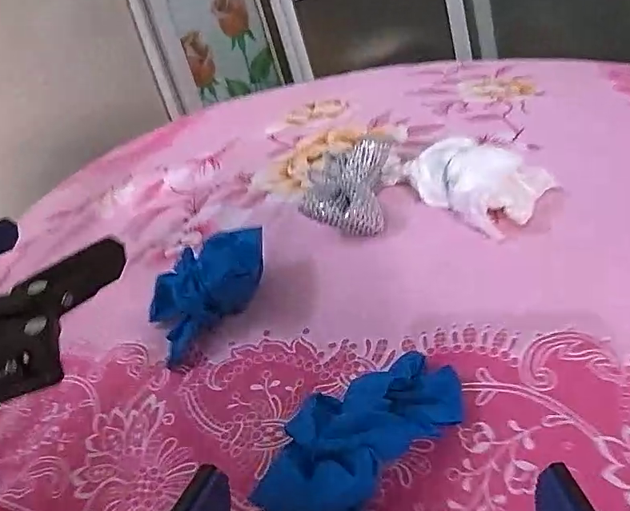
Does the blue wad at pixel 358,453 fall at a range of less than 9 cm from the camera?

no

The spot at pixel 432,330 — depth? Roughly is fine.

22 cm

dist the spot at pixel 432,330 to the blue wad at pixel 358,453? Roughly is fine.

9 cm

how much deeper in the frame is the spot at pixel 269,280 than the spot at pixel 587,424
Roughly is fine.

14 cm

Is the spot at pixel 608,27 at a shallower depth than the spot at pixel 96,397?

no

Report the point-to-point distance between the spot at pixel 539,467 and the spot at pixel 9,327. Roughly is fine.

18 cm

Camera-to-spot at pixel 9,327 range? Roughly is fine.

13 cm

